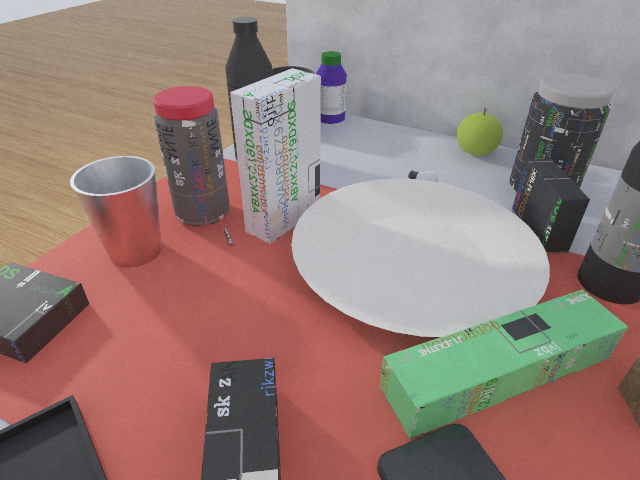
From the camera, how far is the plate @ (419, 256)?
approximately 50 cm

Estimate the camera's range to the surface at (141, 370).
approximately 39 cm

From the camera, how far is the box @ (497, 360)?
approximately 35 cm

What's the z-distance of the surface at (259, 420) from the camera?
approximately 31 cm

